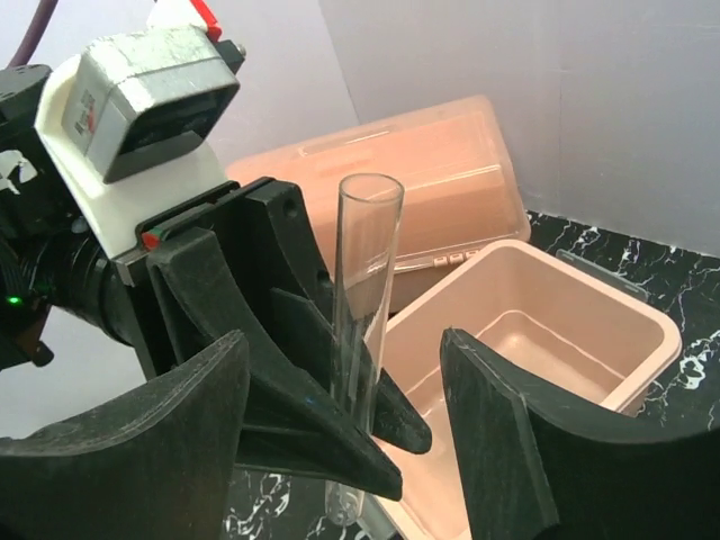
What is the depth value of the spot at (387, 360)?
520 mm
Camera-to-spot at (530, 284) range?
555 mm
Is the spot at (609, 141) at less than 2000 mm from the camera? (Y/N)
Y
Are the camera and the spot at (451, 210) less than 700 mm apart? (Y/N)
Y
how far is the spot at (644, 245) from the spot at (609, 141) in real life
156 mm
